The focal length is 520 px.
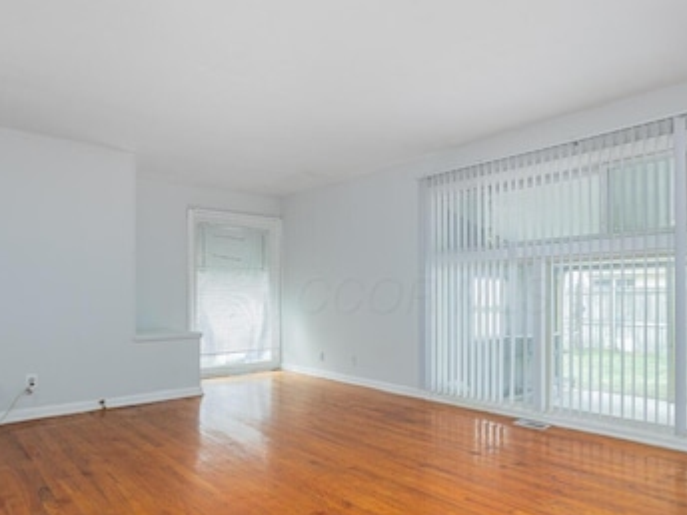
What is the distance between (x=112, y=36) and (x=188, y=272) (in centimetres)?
407

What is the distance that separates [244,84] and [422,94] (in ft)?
4.12

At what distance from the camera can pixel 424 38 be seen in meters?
3.01

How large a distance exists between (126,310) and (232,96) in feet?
8.52

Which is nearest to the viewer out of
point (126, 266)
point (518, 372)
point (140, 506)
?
point (140, 506)

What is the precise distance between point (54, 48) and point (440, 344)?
12.4 feet

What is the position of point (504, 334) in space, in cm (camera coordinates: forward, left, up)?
(444, -146, -70)

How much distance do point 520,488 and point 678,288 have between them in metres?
1.75

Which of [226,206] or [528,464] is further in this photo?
[226,206]

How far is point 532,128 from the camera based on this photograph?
4349 millimetres

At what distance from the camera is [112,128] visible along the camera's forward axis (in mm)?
4949

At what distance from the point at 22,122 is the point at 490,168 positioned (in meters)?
4.02

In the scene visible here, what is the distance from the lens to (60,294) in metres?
5.20

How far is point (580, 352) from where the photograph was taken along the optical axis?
3782 mm

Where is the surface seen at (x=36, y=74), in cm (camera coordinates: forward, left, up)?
(387, 197, 118)

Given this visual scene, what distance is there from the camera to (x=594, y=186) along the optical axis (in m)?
3.75

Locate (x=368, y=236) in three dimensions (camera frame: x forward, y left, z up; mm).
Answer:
(6212, -343, 233)

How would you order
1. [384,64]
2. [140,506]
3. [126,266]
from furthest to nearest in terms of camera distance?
[126,266]
[384,64]
[140,506]

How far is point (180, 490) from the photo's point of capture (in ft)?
9.71

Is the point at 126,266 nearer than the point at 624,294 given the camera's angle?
No

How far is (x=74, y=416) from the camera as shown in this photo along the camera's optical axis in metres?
5.01

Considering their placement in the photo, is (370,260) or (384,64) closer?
(384,64)

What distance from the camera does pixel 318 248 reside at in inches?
278
